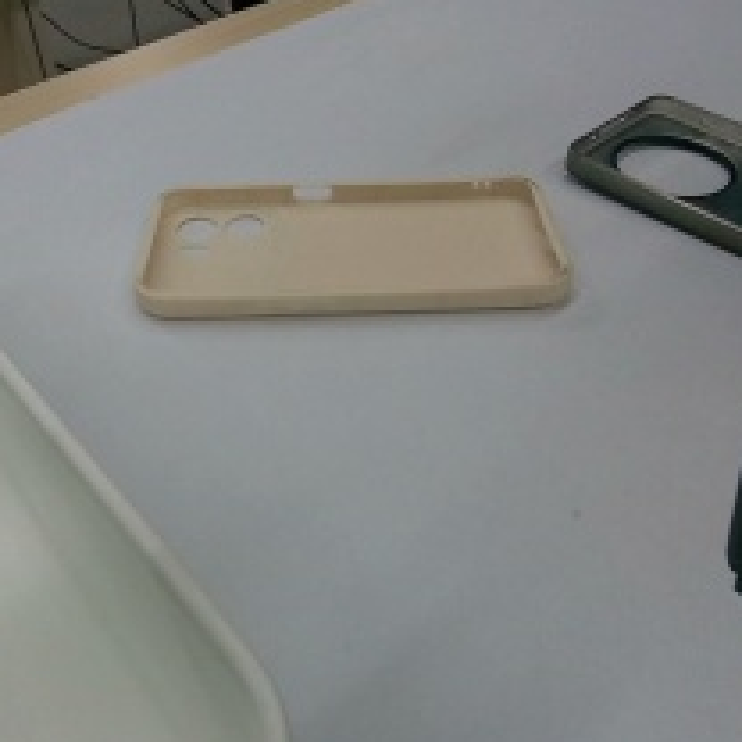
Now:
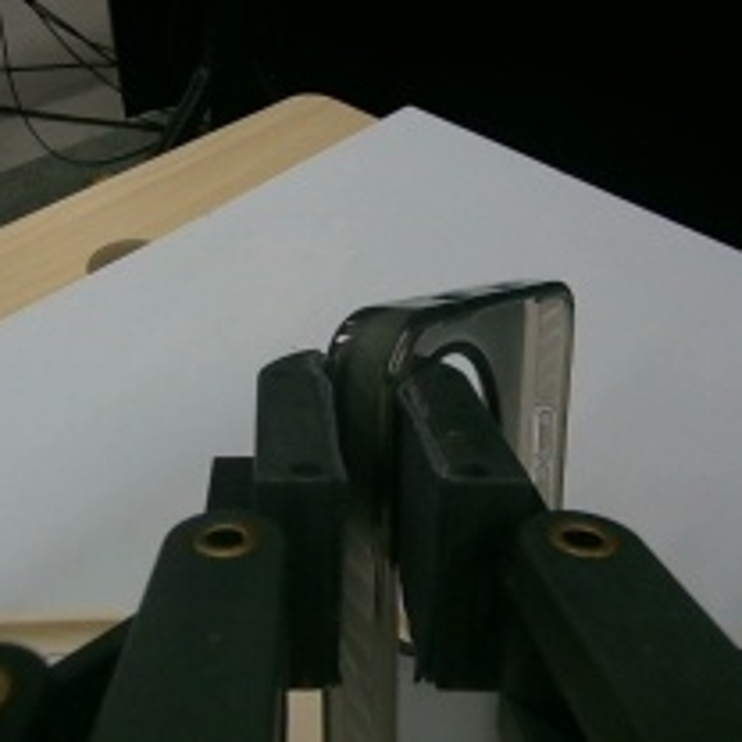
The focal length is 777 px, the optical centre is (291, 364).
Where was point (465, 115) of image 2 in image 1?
hidden
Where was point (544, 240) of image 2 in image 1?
[634, 10]
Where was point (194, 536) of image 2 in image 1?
on the gripper
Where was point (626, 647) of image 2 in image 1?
on the gripper
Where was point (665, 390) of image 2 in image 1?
out of view
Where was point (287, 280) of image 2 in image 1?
[406, 40]
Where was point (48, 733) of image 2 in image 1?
on the gripper
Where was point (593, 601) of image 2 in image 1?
on the gripper
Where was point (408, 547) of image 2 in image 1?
on the gripper
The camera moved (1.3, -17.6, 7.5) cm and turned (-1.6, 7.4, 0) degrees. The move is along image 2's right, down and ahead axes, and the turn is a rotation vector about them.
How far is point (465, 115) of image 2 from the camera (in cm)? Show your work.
Match in image 1: hidden, so can't triangulate
Depth by eye ≈ 118.9 cm
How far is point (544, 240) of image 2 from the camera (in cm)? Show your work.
Match in image 1: (634, 10)
Lens distortion: small
Corrected for the turn = (634, 10) rotated by (1.6, -7.4, 0) degrees = (523, 1)
Disparity in y = 1 − 240 = -239 px
Pixels from centre = 1 − 364 = -363 px
Depth = (focal length × move down − pixels from centre × move ahead) / disparity = (777 × (-17.6) − (-363) × 7.5) / (-239) = (-13675.2 − (-2722.5)) / (-239) = -10952.7 / (-239) = 45.8 cm
